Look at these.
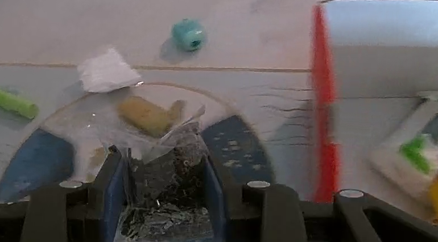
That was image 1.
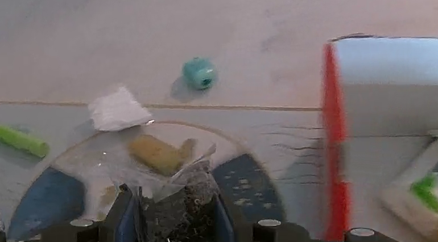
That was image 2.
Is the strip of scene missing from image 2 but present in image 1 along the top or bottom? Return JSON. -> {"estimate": "bottom"}
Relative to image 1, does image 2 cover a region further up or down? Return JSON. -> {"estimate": "up"}
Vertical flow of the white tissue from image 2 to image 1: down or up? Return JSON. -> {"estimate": "up"}
